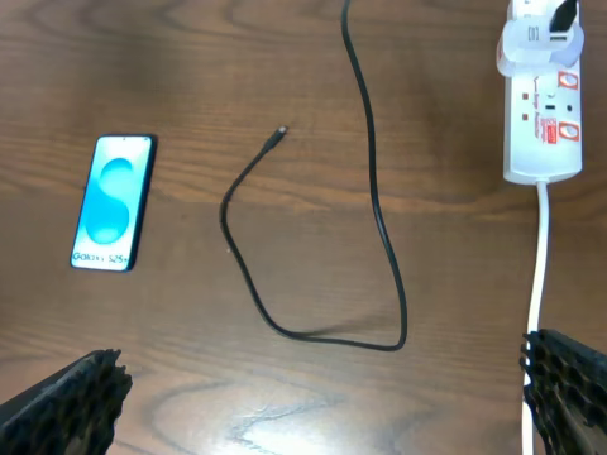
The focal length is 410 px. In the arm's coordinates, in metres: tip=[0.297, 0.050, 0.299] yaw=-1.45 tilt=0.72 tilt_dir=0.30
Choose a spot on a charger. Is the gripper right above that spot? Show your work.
Charger: at (539, 48)
Spot straight below the gripper: (361, 350)
Gap right in the image ≈ 0.171 m
Gap up in the image ≈ 0.264 m
Image right, in the arm's axes = (cos(yaw), sin(yaw)) = (cos(-1.45), sin(-1.45)) = (0.121, -0.993)
Image up, in the arm's axes = (-sin(yaw), cos(yaw)) = (0.993, 0.121)
Move = gap right × image right + gap up × image up = 0.171 × (0.121, -0.993) + 0.264 × (0.993, 0.121) = (0.283, -0.138) m
Goal = tip + move = (0.297, 0.050) + (0.283, -0.138) = (0.580, -0.088) m
Distance to move = √(0.283² + (-0.138)²) = 0.315 m
Lined up (within 0.02 m)? 0.315 ≥ 0.02, so no
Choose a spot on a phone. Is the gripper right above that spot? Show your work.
Phone: at (118, 182)
Spot straight below the gripper: (361, 350)
Gap right in the image ≈ -0.265 m
Gap up in the image ≈ 0.177 m
Image right, in the arm's axes = (cos(yaw), sin(yaw)) = (cos(-1.45), sin(-1.45)) = (0.121, -0.993)
Image up, in the arm's axes = (-sin(yaw), cos(yaw)) = (0.993, 0.121)
Move = gap right × image right + gap up × image up = -0.265 × (0.121, -0.993) + 0.177 × (0.993, 0.121) = (0.144, 0.285) m
Goal = tip + move = (0.297, 0.050) + (0.144, 0.285) = (0.441, 0.335) m
Distance to move = √(0.144² + 0.285²) = 0.319 m
Lined up (within 0.02 m)? 0.319 ≥ 0.02, so no
